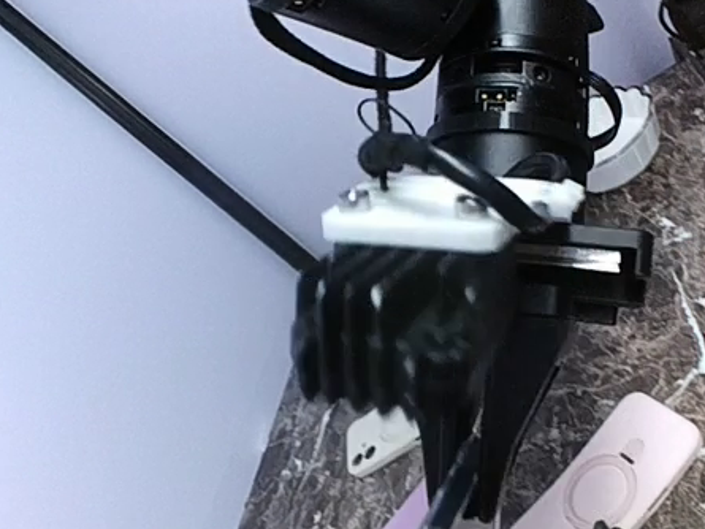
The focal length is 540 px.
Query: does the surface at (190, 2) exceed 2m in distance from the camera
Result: no
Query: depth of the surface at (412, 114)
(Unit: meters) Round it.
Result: About 0.79m.
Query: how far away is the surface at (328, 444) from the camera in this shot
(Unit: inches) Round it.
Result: The surface at (328, 444) sits about 25in away.
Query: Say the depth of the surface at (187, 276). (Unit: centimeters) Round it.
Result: I'd estimate 85cm.
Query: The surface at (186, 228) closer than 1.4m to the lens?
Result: yes
